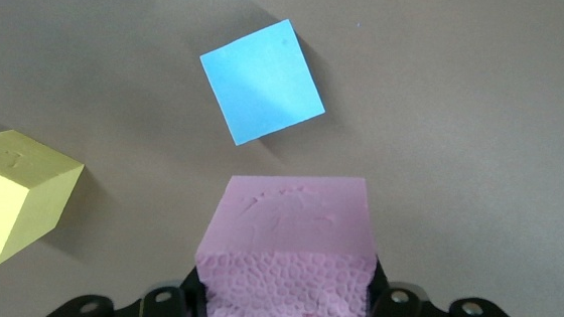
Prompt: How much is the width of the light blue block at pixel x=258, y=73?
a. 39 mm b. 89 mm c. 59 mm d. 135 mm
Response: c. 59 mm

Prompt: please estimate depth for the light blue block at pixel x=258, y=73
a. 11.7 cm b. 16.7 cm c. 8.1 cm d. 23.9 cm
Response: d. 23.9 cm

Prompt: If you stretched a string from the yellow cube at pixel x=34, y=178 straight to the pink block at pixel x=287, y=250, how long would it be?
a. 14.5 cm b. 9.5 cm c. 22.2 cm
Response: c. 22.2 cm

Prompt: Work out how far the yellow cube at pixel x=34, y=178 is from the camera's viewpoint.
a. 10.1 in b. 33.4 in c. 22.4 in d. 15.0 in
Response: a. 10.1 in

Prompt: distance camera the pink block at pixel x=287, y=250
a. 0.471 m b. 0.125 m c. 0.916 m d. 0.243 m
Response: b. 0.125 m

